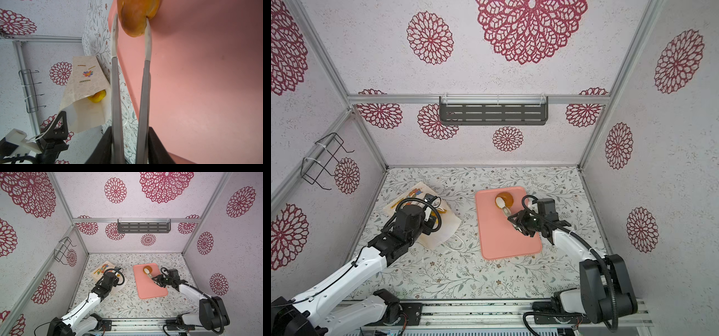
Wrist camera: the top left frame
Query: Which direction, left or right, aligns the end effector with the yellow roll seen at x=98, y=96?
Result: left
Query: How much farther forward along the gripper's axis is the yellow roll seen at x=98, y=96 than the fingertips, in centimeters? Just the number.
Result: 30.3
